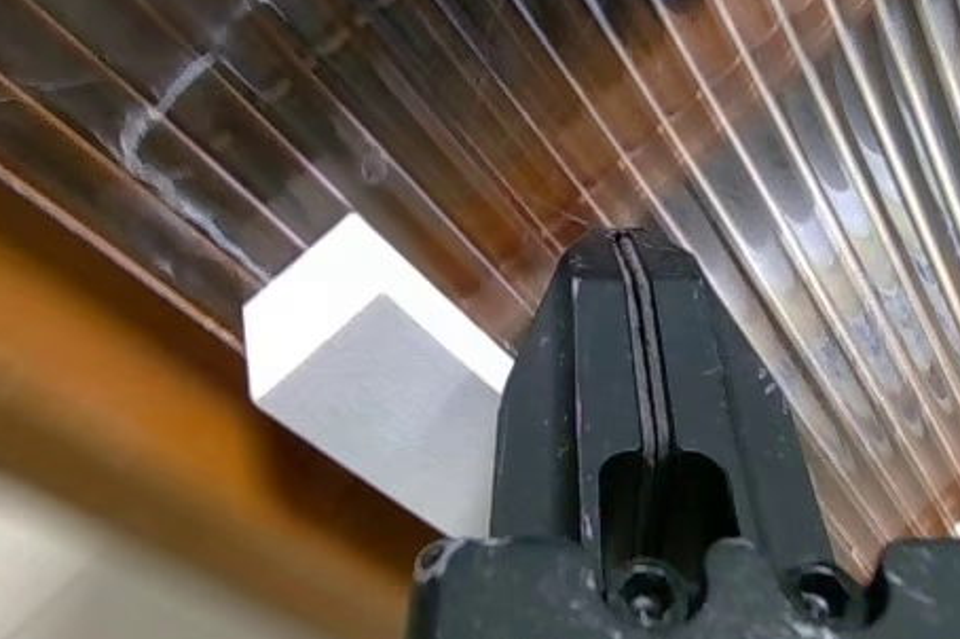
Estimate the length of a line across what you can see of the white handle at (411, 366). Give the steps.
Actual size: about 2.1 cm
Edge pixels: (329, 455), (462, 312)
Apparent size = sqrt((462 - 329)^2 + (455 - 312)^2) = 195 px
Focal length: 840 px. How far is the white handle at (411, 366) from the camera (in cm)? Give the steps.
Depth = focal length * actual size / apparent size = 840 * 2.1 / 195 = 9.0 cm
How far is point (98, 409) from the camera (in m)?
0.093
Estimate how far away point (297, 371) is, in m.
0.085
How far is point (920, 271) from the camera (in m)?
0.175
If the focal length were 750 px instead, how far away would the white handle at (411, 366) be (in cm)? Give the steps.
Depth = focal length * actual size / apparent size = 750 * 2.1 / 195 = 8.1 cm
